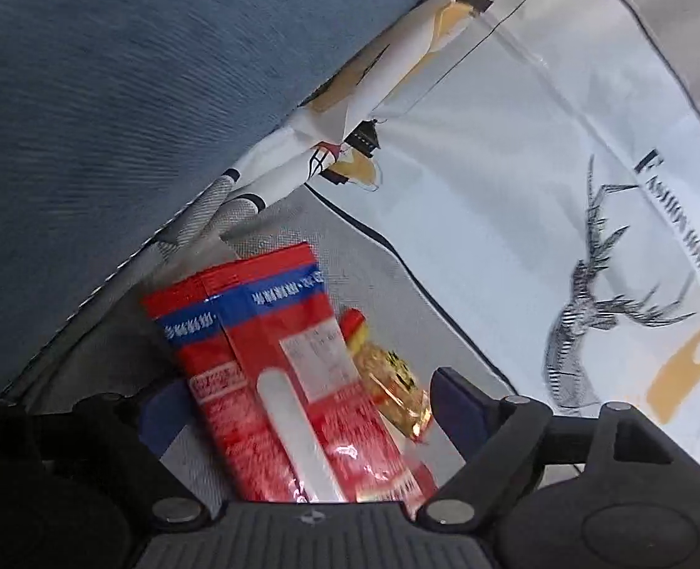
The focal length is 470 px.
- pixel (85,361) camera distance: 0.144 meters
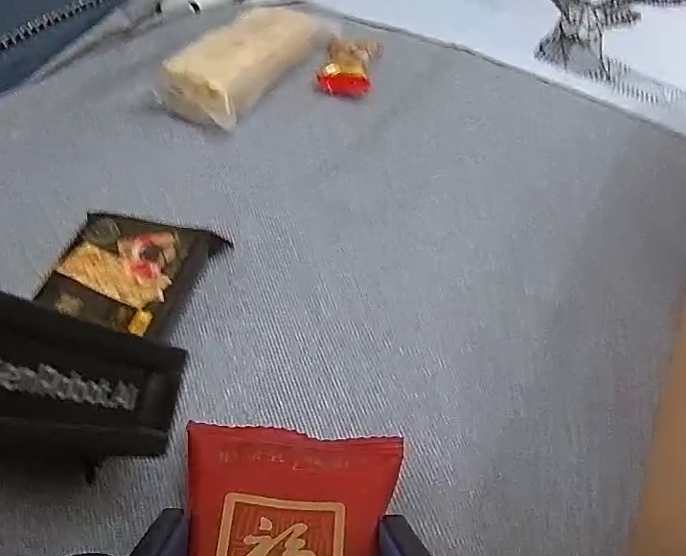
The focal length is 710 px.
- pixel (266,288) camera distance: 0.251 meters
